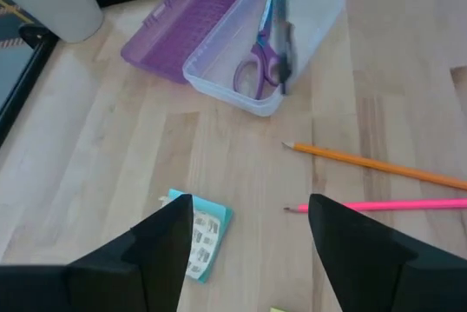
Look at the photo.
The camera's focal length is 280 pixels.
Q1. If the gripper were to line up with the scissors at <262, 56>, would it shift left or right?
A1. Aligning the TCP with the scissors at <262, 56> requires a shift to the right.

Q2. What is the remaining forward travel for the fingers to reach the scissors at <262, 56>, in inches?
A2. Along where the gripper points, the separation between its tips and the scissors at <262, 56> is 11.5 in.

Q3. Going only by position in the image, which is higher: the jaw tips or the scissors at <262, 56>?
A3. In the image, the scissors at <262, 56> appears higher than the jaw tips.

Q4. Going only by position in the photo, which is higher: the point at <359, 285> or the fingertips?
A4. The fingertips are higher in the photo.

